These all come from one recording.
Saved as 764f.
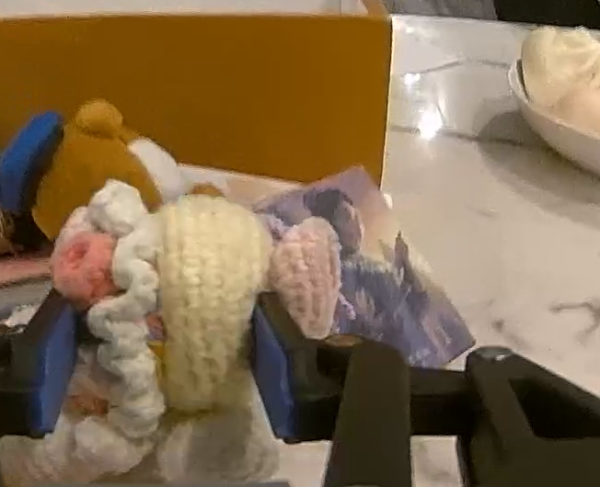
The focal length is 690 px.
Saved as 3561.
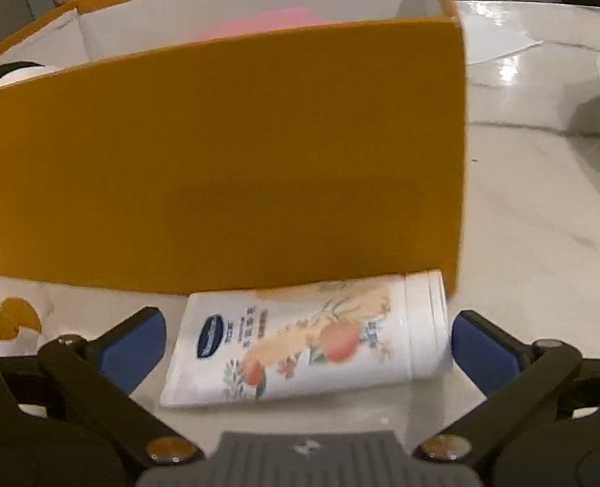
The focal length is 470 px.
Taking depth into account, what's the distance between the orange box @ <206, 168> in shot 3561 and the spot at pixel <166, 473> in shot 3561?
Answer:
12.0 cm
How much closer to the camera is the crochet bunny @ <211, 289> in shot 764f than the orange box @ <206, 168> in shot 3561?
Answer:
3.4 cm
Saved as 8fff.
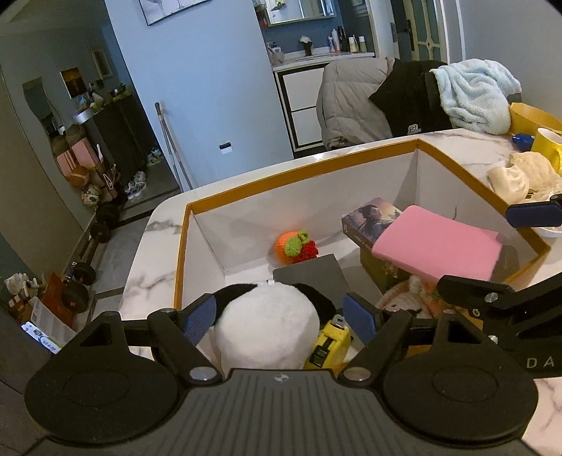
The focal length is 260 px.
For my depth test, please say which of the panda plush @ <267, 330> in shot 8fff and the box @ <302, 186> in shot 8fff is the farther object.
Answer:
the box
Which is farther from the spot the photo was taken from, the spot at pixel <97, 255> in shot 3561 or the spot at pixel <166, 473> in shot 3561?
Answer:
the spot at pixel <97, 255> in shot 3561
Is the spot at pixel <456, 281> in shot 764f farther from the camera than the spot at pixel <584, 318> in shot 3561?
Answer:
yes
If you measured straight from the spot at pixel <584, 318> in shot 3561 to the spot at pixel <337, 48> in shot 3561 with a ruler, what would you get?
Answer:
14.1 cm
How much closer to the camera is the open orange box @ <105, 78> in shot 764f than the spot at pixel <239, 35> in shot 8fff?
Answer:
85.1 cm
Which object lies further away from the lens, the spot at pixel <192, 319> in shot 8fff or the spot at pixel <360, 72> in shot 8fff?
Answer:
the spot at pixel <360, 72> in shot 8fff
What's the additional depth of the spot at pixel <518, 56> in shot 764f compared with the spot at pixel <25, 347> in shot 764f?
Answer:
51.9 cm
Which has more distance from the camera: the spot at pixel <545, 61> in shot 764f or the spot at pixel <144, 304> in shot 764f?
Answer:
the spot at pixel <545, 61> in shot 764f
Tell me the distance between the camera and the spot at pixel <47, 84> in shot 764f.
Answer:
28.8 cm
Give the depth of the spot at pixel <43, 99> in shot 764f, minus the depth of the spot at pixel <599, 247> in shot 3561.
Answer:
10.6 cm
